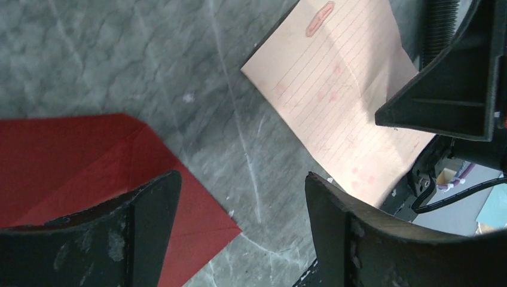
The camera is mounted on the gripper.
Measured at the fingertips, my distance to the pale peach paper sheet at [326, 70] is 11 cm.
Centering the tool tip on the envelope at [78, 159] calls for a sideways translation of 8 cm to the left.
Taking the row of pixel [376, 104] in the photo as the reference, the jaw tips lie below it.
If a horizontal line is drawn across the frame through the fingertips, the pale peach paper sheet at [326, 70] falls above it.
